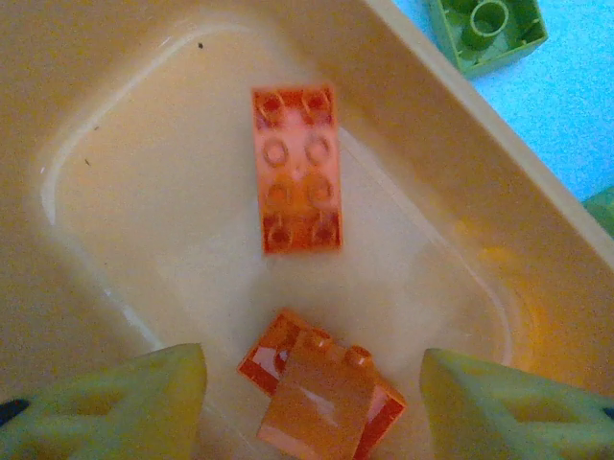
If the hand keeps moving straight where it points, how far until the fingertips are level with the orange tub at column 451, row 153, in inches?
2.4 in
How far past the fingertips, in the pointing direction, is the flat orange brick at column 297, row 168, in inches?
2.7 in
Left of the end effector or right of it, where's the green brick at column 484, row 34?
right
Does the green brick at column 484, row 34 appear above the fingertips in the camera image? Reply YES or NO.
YES
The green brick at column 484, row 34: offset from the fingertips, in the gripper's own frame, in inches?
2.7 in right, then 3.0 in up, then 4.0 in forward
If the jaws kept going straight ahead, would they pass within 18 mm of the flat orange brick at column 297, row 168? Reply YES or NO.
NO
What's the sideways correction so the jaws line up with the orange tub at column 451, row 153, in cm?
4.7 cm right
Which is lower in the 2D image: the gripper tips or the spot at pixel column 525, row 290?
the gripper tips
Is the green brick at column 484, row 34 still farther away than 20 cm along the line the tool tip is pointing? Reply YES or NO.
NO
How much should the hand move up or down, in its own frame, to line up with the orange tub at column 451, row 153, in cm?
3.8 cm up
